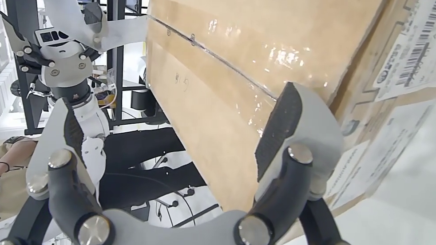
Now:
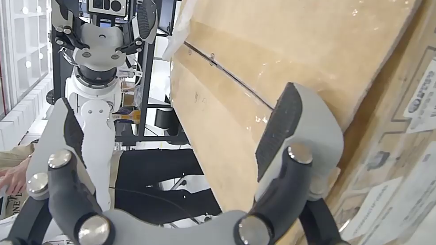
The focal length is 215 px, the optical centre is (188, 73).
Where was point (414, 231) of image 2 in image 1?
[378, 185]
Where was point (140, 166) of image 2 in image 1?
[121, 149]
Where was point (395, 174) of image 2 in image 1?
[363, 138]
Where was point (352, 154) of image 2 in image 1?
hidden
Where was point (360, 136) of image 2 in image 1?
[334, 108]
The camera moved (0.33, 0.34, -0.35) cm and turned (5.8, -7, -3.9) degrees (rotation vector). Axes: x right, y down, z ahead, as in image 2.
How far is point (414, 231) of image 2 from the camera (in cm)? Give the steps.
Match in image 1: (378, 185)
Lens distortion: too large to triangulate
Estimated depth ≈ 16.5 cm
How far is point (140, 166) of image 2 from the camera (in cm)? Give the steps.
Match in image 1: (121, 149)
Lens distortion: small
With the camera's turn undone = (121, 149) rotated by (-5.8, 7, 3.9) degrees = (141, 168)
Shift in y = 168 - 166 = 2 px, too small to triangulate
Estimated depth ≈ 99.1 cm
